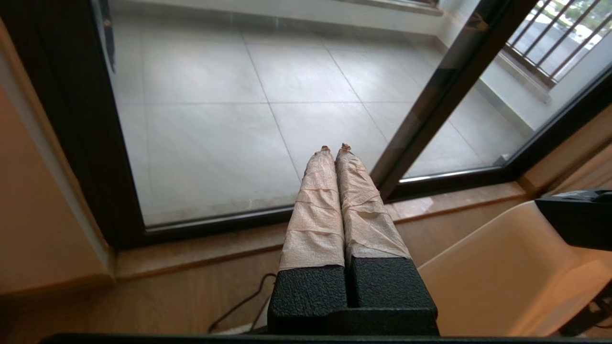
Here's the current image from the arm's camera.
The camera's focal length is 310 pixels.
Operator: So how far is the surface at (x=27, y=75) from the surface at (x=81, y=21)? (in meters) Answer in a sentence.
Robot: The distance from the surface at (x=27, y=75) to the surface at (x=81, y=21) is 0.151 meters.
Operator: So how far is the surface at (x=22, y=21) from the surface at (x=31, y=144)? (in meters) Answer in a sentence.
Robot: The distance from the surface at (x=22, y=21) to the surface at (x=31, y=144) is 0.210 meters.
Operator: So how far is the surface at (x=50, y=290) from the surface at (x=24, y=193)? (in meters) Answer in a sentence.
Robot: The distance from the surface at (x=50, y=290) to the surface at (x=24, y=193) is 0.531 meters.
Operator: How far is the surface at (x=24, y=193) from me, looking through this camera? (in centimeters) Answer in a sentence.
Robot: The range from the camera to the surface at (x=24, y=193) is 64.9 centimeters.
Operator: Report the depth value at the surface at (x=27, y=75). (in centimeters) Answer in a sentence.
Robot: Measured from the camera, the surface at (x=27, y=75) is 54.7 centimeters away.
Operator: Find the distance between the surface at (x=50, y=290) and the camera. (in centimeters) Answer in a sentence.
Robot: From the lens, the surface at (x=50, y=290) is about 99.1 centimeters away.
